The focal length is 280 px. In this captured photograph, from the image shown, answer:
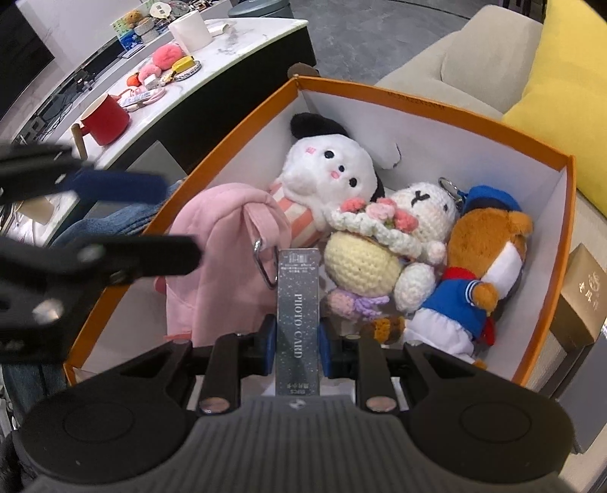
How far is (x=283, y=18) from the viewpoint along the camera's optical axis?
0.56 meters

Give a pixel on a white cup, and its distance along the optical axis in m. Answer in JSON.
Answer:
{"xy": [189, 30], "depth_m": 0.526}

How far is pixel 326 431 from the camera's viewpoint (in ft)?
0.15

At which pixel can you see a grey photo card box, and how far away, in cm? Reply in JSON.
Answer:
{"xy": [298, 303], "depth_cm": 13.2}

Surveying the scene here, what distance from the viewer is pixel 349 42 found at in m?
1.15

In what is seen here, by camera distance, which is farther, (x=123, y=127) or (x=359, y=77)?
(x=359, y=77)

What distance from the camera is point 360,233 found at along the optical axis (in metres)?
0.16

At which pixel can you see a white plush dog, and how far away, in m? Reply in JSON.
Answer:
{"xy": [330, 170], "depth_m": 0.196}

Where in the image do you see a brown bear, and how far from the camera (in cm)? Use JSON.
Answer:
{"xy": [482, 258], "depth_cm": 13.6}

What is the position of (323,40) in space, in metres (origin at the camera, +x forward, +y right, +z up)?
(1.227, 0.133, 1.174)

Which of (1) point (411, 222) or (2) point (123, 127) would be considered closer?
(1) point (411, 222)

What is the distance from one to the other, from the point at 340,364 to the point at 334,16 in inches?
81.90

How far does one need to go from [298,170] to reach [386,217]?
2.99 inches

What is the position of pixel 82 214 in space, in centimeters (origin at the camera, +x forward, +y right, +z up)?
(46.8, -45.2, 8.7)

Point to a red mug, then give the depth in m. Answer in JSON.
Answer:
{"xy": [104, 119], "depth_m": 0.425}

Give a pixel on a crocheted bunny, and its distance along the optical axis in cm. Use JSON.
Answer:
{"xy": [417, 216], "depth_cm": 17.3}

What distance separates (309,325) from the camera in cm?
12.8

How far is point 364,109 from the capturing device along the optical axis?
0.18m

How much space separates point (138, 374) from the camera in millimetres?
67

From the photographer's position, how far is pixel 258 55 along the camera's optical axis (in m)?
0.53

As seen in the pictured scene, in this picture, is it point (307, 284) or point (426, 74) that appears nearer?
point (307, 284)

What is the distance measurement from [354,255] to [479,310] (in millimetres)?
80

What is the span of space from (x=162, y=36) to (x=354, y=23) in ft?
4.01
